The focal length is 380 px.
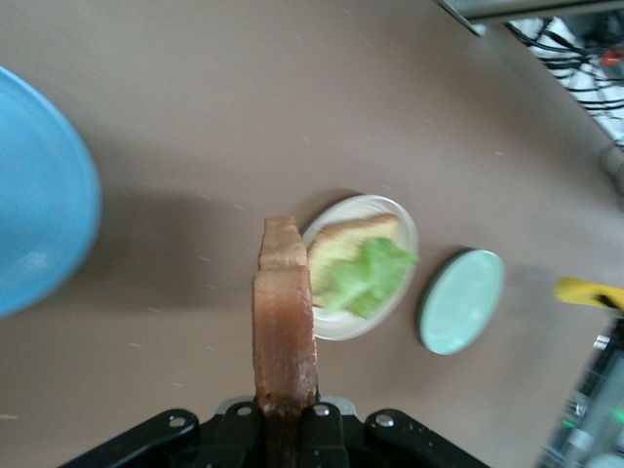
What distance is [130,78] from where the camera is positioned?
0.983ft

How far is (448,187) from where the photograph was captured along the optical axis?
56.3 centimetres

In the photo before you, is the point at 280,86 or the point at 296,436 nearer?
the point at 296,436

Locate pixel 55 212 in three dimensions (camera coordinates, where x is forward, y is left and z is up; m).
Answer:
(0.294, 0.204, 0.021)

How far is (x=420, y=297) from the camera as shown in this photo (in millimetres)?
619

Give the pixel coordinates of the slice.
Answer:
(286, 332)

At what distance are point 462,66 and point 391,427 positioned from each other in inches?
19.86

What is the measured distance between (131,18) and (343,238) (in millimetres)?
294

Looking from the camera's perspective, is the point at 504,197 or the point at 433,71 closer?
the point at 433,71

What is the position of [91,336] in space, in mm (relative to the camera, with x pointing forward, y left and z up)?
(354, 212, -93)

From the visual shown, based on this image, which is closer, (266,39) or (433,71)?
(266,39)

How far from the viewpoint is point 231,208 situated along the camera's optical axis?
0.39m

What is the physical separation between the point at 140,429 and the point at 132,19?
30.1cm

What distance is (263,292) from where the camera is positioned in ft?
0.38

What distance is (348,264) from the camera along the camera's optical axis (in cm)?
45.1

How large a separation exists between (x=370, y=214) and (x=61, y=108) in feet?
1.10

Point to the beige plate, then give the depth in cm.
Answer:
(392, 210), 49.1 cm

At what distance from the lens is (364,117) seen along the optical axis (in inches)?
17.13

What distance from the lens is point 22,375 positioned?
333 millimetres
